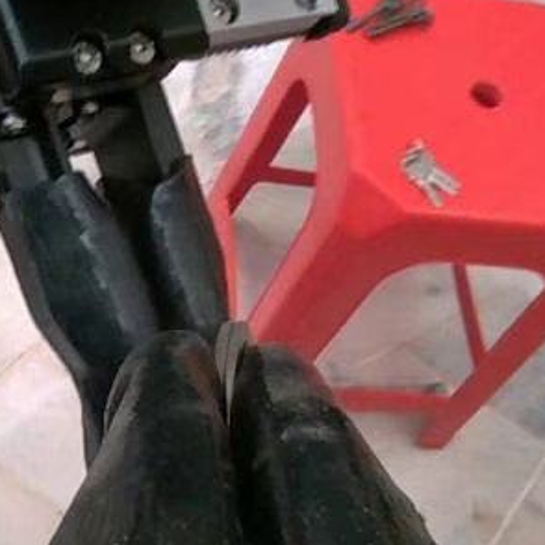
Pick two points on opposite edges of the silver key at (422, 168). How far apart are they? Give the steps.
Physical size ≈ 4.7 cm
Opposite edges: (406, 150), (445, 194)
Apparent size = √((445 - 406)² + (194 - 150)²) = 59 px
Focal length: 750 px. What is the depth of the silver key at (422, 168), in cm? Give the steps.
Distance = focal length × physical size / apparent size = 750 × 4.7 / 59 = 59.7 cm
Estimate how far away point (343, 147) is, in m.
0.581
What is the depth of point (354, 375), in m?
0.945
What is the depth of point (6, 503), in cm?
76.8
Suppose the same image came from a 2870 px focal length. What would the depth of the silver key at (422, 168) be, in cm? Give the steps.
Distance = focal length × physical size / apparent size = 2870 × 4.7 / 59 = 228.6 cm
